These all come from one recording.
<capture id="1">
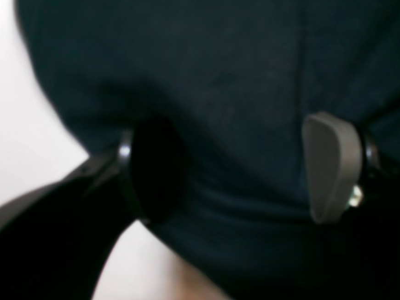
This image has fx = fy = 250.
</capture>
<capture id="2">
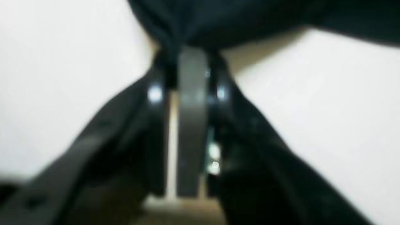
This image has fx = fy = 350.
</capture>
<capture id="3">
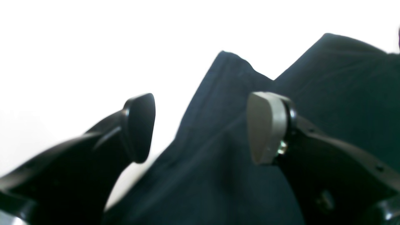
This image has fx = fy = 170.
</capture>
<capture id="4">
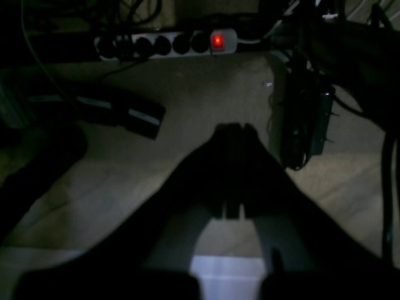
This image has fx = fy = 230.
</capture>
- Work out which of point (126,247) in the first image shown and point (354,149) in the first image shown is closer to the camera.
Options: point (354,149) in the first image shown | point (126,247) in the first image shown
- point (354,149) in the first image shown
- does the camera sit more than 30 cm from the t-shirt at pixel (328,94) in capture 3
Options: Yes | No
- No
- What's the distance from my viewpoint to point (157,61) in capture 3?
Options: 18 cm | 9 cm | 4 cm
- 18 cm
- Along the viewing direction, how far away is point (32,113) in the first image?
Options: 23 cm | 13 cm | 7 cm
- 13 cm
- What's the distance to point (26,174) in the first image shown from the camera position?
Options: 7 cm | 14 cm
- 14 cm
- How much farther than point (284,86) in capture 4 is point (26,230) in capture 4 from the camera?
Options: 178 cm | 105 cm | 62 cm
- 62 cm
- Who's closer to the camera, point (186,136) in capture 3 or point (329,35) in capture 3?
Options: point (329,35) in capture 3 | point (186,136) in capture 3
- point (186,136) in capture 3
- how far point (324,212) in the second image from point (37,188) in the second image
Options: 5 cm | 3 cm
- 5 cm
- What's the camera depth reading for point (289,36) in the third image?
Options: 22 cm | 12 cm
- 22 cm
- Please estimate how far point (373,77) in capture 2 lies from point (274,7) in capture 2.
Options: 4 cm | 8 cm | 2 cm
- 4 cm
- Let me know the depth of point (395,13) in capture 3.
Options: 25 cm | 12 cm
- 25 cm
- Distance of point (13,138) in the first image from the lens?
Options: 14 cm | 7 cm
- 14 cm
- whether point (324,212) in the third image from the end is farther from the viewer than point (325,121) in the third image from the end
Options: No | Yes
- No
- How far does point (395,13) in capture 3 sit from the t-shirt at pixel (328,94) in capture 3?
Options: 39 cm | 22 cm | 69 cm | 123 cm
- 22 cm
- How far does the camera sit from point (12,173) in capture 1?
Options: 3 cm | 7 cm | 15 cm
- 15 cm
